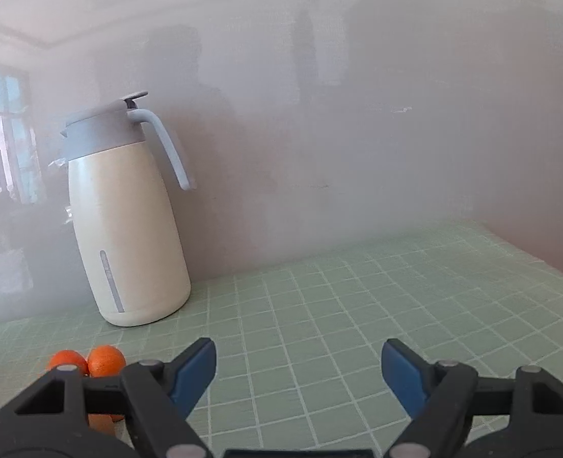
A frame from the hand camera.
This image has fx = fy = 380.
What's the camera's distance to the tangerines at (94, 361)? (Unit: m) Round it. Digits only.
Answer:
0.31
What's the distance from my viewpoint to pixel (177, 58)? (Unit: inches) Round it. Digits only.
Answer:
19
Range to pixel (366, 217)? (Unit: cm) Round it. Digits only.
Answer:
56
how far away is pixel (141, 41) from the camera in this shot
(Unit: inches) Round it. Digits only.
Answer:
18
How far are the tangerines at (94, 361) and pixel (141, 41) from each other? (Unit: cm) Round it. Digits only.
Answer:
41
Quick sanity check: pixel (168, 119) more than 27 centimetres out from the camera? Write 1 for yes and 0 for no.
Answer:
1
